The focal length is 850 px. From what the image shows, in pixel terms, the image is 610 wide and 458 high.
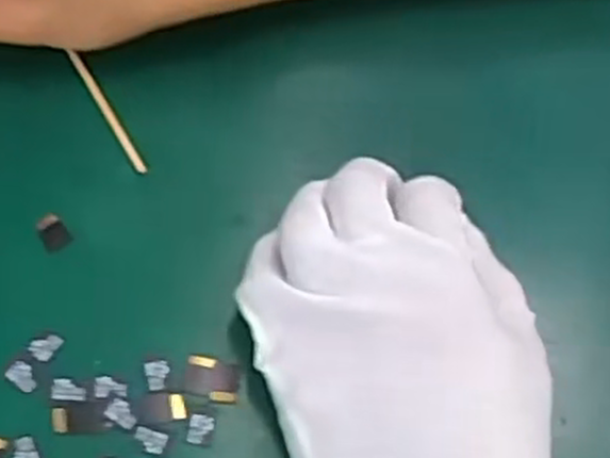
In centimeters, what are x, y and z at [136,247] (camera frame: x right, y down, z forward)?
(-6.5, 0.7, 32.5)

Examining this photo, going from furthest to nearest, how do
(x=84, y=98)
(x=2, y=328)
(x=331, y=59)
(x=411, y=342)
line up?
1. (x=331, y=59)
2. (x=84, y=98)
3. (x=2, y=328)
4. (x=411, y=342)

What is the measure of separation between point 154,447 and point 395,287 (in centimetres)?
10.3

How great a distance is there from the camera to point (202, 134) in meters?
0.352

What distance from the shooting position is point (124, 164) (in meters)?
0.337

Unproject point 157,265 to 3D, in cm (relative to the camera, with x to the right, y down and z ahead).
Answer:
(-5.7, 1.4, 32.2)

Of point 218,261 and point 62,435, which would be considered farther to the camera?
point 218,261

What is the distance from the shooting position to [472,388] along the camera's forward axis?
26.7cm

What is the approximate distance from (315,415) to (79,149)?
0.147 meters

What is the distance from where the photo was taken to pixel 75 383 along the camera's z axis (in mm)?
298

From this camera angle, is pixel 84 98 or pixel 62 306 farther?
pixel 84 98

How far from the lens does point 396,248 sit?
10.96 inches

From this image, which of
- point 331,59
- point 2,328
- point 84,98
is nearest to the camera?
point 2,328

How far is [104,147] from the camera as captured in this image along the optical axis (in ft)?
1.112

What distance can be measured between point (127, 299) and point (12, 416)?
61mm

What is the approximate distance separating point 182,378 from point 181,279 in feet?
0.128

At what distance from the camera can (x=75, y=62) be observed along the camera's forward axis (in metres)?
0.345

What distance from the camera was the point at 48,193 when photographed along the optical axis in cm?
32.9

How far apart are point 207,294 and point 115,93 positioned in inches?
3.70

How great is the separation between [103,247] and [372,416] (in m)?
0.126

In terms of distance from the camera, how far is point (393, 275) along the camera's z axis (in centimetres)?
27.5

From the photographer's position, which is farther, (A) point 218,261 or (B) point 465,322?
(A) point 218,261

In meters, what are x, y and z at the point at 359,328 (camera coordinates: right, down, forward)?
(0.017, 0.032, 0.272)
